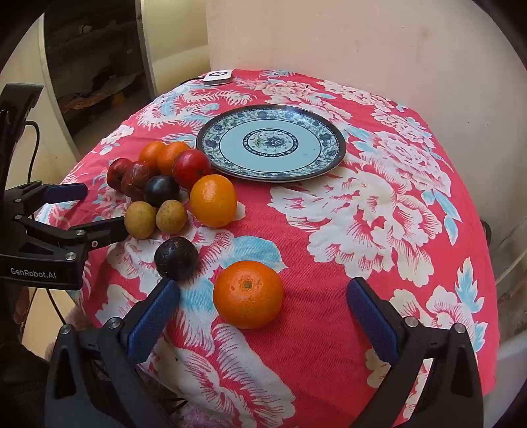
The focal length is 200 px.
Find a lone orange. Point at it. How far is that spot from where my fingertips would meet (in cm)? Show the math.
Where the fingertips would meet: at (266, 277), depth ≈ 12.9 cm
Lone orange: at (248, 293), depth ≈ 8.3 cm
Forward = object depth - fingertip depth = 8.3 - 12.9 = -4.6 cm
Right of the fingertips ≈ -0.8 cm
Down from the fingertips ≈ -0.6 cm
Straight-line distance = √(forward² + right² + down²) = √((-4.6)² + (-0.8)² + (-0.6)²) = 4.7 cm
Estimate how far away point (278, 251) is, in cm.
12.7
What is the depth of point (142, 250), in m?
0.125
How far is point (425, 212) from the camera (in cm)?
14.9
